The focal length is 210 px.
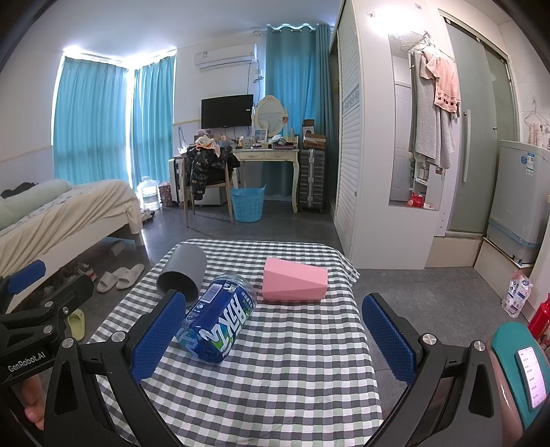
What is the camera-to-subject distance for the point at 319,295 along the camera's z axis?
311mm

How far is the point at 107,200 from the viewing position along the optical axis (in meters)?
1.15

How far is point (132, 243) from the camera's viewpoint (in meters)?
1.65

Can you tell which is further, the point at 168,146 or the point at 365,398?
the point at 168,146

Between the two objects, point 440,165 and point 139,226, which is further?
point 139,226

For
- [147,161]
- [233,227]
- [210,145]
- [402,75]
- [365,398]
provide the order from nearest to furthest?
1. [365,398]
2. [402,75]
3. [210,145]
4. [233,227]
5. [147,161]

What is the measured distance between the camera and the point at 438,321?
801mm

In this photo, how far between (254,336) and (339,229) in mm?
1632

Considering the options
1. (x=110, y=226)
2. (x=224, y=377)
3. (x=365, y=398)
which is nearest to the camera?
(x=365, y=398)

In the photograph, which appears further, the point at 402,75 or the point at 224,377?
the point at 402,75

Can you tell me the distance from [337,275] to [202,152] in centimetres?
159.7

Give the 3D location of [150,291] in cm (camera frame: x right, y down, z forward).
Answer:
(-23.1, 11.1, 33.4)

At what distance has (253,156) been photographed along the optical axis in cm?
224.1

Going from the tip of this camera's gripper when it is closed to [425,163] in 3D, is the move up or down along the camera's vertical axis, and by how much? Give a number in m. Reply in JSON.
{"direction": "up", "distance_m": 0.439}

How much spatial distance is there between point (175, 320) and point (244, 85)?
9.781 ft

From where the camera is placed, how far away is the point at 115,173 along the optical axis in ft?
8.71

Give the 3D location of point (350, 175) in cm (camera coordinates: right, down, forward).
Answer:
(53.3, -39.1, 140.1)

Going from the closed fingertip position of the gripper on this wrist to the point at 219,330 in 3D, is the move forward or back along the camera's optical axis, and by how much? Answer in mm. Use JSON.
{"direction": "forward", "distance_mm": 76}

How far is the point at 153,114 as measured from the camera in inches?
105.62

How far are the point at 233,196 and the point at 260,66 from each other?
1.86 m

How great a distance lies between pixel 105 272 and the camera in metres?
1.07

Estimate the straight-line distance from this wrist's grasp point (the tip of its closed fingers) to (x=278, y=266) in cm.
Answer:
19.0

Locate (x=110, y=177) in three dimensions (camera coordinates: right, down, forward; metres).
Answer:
(-2.627, -0.861, 2.558)

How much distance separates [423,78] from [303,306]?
1349 mm

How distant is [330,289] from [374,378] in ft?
0.59

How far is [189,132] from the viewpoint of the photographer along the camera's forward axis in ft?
8.71

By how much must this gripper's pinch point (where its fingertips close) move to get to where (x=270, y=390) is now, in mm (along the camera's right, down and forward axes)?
(-6, 138, 55)
